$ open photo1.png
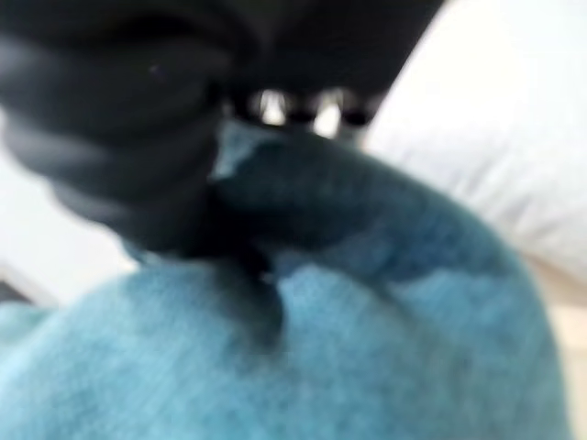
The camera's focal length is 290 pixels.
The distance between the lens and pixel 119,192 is 2.4 inches.
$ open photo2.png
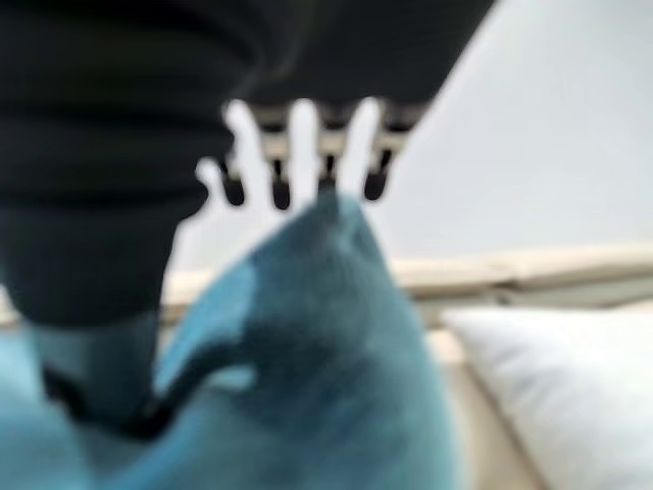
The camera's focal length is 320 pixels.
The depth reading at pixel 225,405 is 3.0 inches.
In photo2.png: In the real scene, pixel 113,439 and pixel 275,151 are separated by 4.1 inches, point to point.
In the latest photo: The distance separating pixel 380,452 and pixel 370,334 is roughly 1.1 inches.
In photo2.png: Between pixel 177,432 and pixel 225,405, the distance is 0.4 inches.
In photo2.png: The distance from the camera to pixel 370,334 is 3.5 inches.
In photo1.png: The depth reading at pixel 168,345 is 2.6 inches.
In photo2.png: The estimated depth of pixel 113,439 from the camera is 3.2 inches.
